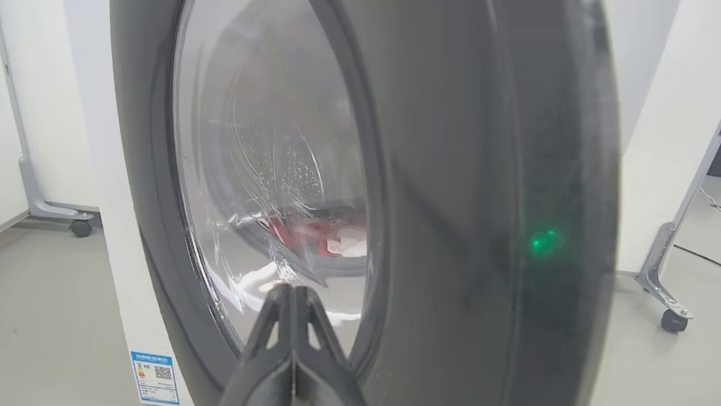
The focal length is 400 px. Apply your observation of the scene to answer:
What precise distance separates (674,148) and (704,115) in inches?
3.42

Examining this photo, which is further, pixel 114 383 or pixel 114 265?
pixel 114 383

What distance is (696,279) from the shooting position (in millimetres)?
1376

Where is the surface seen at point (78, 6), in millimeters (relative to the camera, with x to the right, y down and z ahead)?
(-277, -198, 378)

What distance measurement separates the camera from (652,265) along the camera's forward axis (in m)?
1.17

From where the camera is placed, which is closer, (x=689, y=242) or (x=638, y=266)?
(x=638, y=266)

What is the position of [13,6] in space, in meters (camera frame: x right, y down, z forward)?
(-0.842, -0.491, 0.900)

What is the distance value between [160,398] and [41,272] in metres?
0.61

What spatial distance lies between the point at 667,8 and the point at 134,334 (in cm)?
70.7

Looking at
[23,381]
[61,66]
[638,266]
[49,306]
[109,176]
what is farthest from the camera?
[638,266]

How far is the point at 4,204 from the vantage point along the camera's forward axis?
0.96 meters

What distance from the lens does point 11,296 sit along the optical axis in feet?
2.60

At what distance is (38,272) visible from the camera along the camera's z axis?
0.89 meters

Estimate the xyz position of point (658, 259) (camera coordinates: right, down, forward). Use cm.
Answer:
(80.3, 15.7, 116.3)

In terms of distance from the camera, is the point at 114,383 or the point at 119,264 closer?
the point at 119,264

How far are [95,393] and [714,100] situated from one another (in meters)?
1.43

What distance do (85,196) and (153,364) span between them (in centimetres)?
79.1

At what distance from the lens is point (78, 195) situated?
108.7 cm

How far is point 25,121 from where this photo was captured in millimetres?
998

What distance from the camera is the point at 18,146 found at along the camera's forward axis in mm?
1001

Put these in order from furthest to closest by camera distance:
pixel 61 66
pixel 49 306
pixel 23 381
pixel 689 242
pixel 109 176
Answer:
1. pixel 689 242
2. pixel 61 66
3. pixel 49 306
4. pixel 23 381
5. pixel 109 176

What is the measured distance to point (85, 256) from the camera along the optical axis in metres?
0.99

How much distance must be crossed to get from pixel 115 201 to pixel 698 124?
1234mm
